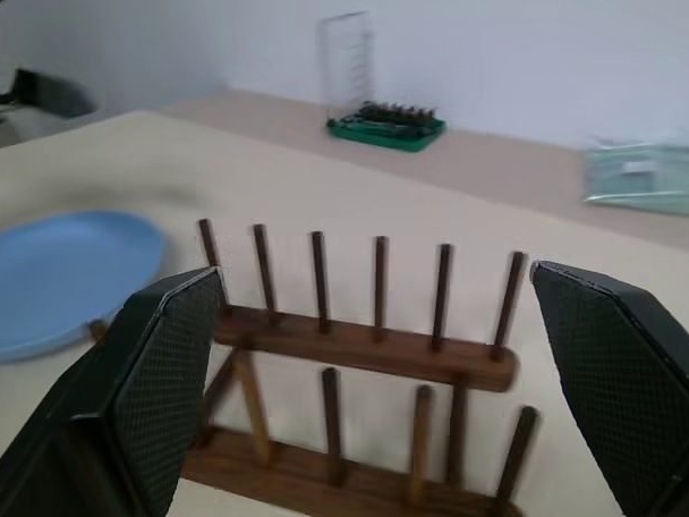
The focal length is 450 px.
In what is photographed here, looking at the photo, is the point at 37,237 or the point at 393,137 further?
the point at 393,137

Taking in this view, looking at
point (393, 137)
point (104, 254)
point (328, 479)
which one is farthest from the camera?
point (393, 137)

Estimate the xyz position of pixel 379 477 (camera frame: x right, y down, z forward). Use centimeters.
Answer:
(1.7, 10.7, 21.9)

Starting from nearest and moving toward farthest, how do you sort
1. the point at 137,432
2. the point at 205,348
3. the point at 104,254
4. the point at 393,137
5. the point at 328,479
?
the point at 137,432, the point at 205,348, the point at 328,479, the point at 104,254, the point at 393,137

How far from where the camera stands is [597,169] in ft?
1.751

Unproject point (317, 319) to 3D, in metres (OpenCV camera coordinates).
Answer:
(-0.019, 0.042, 0.311)

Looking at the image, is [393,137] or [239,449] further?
[393,137]

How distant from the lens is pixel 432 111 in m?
0.676

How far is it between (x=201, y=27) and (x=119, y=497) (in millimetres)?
974

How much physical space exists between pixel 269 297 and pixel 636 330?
0.804 feet

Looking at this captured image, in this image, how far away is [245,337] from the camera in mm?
307

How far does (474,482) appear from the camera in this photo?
230 millimetres

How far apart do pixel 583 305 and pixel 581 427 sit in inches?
0.89

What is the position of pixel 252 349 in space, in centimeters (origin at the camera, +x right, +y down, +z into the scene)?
(-6.5, 6.4, 31.3)

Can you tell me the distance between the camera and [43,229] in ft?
1.373

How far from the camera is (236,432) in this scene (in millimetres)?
242

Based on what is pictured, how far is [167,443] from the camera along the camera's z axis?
0.230 feet

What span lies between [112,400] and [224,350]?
10.74 inches

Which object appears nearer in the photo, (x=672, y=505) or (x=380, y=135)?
(x=672, y=505)

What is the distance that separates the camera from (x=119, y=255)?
0.403 meters

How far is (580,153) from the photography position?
1.958 ft

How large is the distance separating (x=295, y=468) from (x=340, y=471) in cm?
2.5

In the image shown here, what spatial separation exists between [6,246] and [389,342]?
0.365 m
